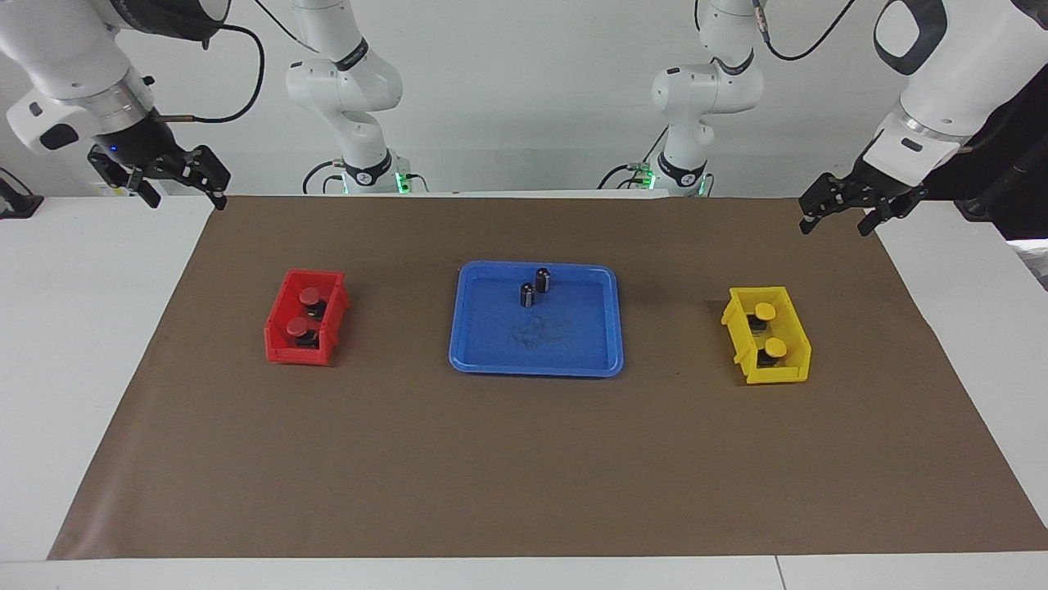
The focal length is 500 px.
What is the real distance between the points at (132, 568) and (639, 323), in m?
0.947
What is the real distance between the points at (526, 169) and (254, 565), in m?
1.564
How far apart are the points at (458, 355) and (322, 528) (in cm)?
36.2
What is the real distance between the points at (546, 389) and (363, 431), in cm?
33.9
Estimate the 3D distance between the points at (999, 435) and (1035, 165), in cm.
67.2
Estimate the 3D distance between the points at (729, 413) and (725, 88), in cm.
70.1
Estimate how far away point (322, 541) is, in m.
0.789
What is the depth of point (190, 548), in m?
0.781
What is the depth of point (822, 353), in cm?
100.3
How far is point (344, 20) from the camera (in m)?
0.978
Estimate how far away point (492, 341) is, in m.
1.004
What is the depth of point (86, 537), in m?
0.786
